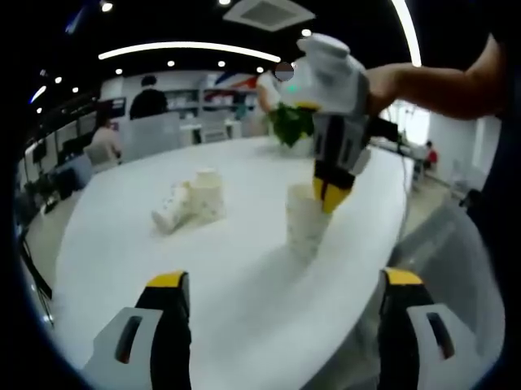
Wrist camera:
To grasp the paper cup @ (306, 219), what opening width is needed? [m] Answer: 0.062 metres.
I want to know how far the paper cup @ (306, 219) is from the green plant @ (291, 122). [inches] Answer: 24.2 inches.
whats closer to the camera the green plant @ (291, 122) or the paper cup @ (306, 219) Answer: The paper cup.
